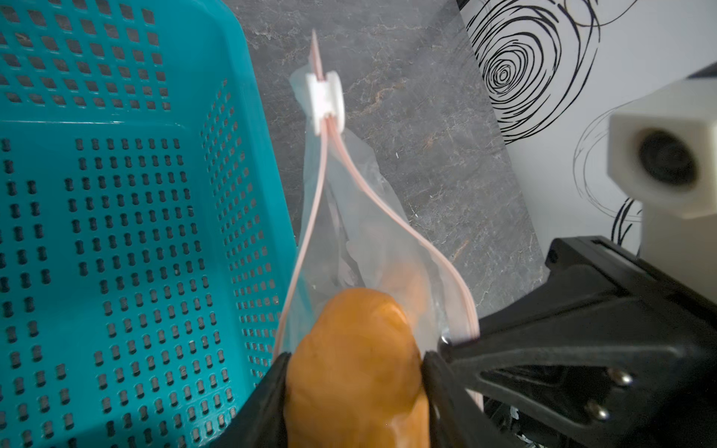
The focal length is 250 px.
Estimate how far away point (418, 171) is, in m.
0.40
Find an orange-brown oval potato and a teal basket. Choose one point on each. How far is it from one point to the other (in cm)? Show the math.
Orange-brown oval potato: pixel (357, 402), depth ≈ 7.3 cm
Teal basket: pixel (148, 248), depth ≈ 20.4 cm
Difference across the image ≈ 17.3 cm
Depth difference = 20.4 - 7.3 = 13.1 cm
Total distance = √(difference across the image² + depth difference²) = √(17.3² + 13.1²) = 21.7 cm
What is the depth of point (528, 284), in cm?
49.8
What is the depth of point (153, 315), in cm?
19.8
